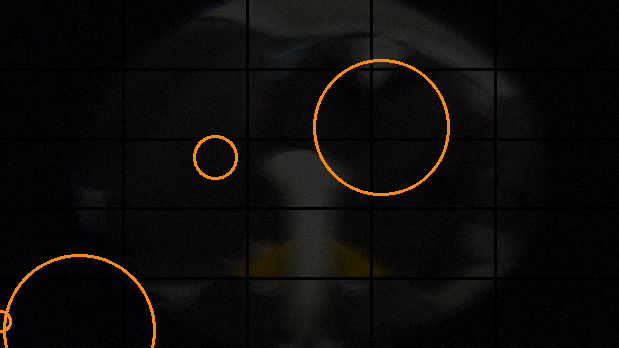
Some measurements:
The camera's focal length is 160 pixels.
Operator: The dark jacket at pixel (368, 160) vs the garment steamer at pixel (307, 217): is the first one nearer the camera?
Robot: No
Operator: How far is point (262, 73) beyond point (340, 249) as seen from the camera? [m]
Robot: Approximately 0.586 m
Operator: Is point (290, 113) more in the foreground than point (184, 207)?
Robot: Yes
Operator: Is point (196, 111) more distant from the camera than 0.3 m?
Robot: Yes
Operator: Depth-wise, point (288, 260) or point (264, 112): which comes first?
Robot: Point (288, 260)
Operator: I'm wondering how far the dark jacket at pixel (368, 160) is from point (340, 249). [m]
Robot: Approximately 0.154 m
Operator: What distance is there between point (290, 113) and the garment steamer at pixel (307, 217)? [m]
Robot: Approximately 0.222 m
